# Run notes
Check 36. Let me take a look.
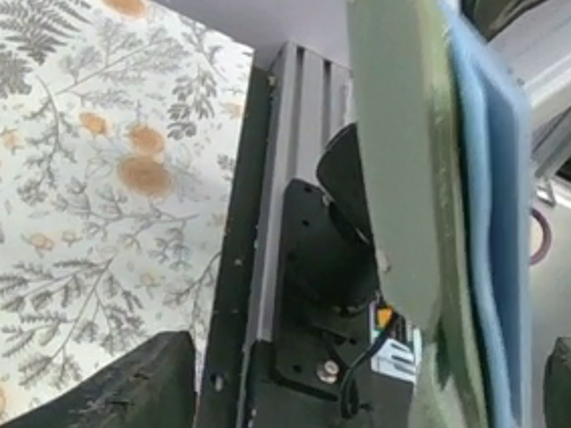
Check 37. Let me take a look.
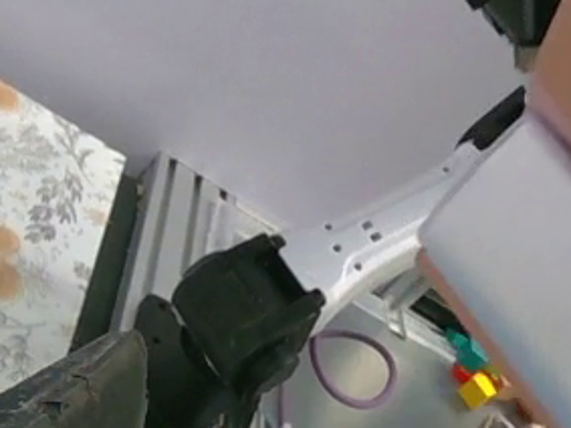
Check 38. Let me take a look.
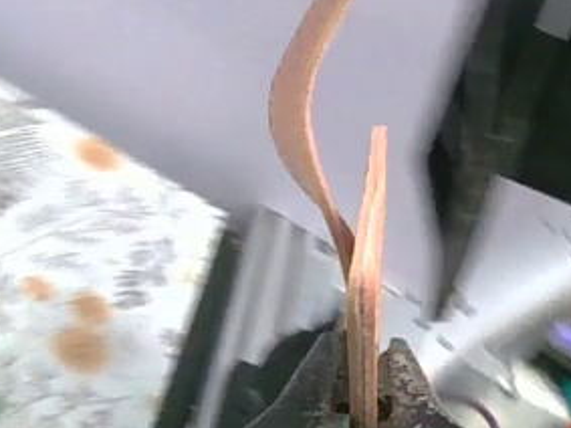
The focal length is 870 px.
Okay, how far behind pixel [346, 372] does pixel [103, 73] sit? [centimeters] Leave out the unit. 67.3
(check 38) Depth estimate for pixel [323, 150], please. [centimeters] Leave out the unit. 81.2
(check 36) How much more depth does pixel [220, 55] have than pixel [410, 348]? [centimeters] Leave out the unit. 16.3
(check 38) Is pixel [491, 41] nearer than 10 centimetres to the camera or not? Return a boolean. false
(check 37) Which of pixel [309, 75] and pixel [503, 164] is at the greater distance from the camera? pixel [309, 75]
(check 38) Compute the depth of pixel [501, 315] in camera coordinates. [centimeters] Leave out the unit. 53.8
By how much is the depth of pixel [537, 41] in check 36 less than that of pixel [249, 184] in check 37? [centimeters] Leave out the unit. 35.7
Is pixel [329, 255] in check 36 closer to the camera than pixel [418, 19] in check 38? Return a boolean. true
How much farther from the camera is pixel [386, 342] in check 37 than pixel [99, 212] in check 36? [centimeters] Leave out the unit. 30.4
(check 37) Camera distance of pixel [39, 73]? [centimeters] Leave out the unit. 82.8
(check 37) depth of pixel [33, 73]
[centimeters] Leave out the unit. 82.7
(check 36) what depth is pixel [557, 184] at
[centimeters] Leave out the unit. 91.0
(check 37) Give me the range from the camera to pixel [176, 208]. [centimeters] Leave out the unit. 81.7
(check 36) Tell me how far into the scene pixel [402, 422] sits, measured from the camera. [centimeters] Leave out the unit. 56.3
